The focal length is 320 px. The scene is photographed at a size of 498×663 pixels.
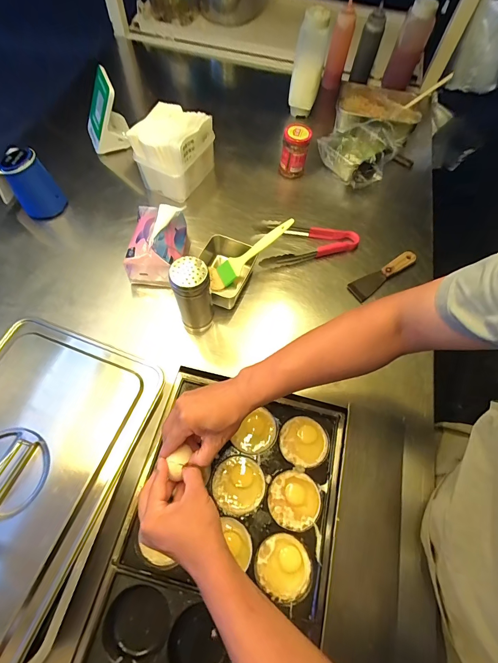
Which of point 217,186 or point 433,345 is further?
point 217,186

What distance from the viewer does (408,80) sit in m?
1.125

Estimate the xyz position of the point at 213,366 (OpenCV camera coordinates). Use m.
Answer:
(-0.076, 0.075, 0.684)

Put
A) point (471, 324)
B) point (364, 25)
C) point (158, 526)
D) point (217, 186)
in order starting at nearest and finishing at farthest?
point (471, 324) → point (158, 526) → point (217, 186) → point (364, 25)

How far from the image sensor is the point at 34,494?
0.443 metres

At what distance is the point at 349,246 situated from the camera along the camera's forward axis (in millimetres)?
721

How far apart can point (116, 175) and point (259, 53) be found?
66.1 centimetres

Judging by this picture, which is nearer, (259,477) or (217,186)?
(259,477)

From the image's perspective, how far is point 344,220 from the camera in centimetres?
76.9

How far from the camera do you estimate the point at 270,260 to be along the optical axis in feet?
2.215

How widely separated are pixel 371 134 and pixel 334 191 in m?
0.180

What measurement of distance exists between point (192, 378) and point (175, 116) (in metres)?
0.571

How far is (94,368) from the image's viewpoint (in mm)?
524

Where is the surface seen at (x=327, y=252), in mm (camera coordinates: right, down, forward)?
(175, -176, 710)

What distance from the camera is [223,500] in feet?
1.577

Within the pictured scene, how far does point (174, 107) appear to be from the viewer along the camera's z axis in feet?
2.287

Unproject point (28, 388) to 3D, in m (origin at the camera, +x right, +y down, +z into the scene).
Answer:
(-0.347, 0.090, 0.503)

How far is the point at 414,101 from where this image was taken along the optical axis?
93.2 centimetres

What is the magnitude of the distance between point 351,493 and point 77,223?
2.673 feet

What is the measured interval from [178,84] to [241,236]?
1.008m

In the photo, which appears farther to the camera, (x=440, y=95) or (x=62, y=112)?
(x=62, y=112)

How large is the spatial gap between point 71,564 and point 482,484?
504 mm

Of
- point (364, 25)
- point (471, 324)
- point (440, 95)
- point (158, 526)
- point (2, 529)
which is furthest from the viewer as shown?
point (440, 95)
